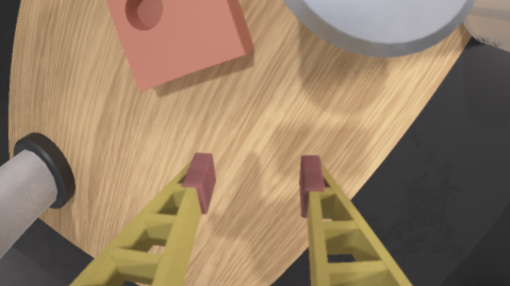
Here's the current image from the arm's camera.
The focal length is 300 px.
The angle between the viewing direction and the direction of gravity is 29 deg.
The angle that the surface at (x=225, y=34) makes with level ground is 0 deg.
